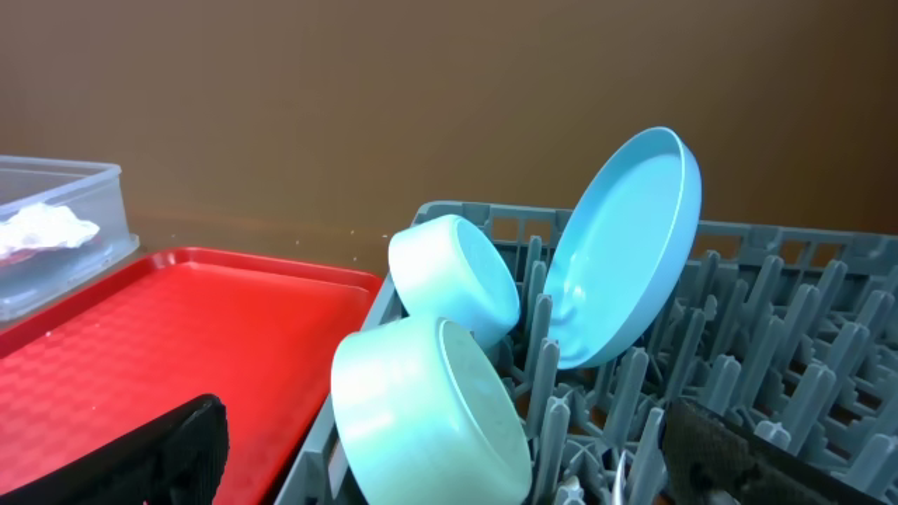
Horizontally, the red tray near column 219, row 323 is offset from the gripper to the left.
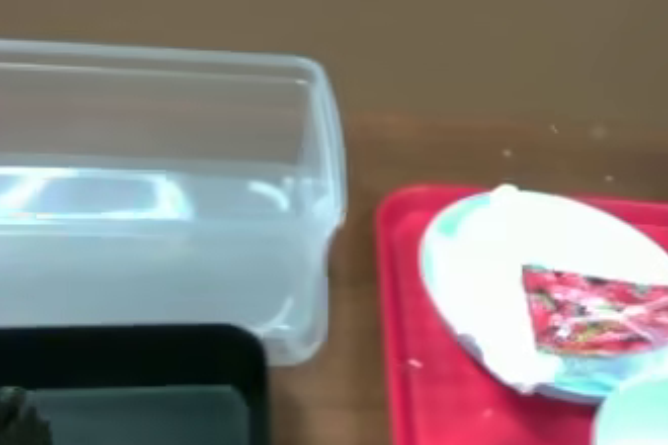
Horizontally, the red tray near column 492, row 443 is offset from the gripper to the right.
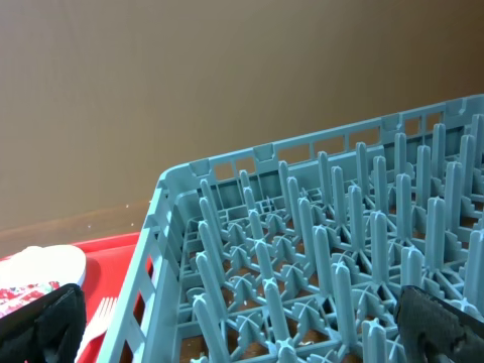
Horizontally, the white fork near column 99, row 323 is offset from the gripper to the left.
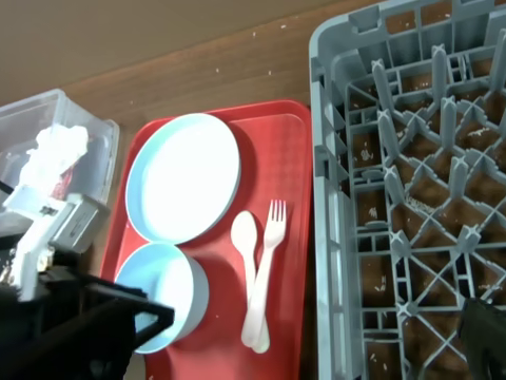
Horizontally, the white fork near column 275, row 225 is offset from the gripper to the left.
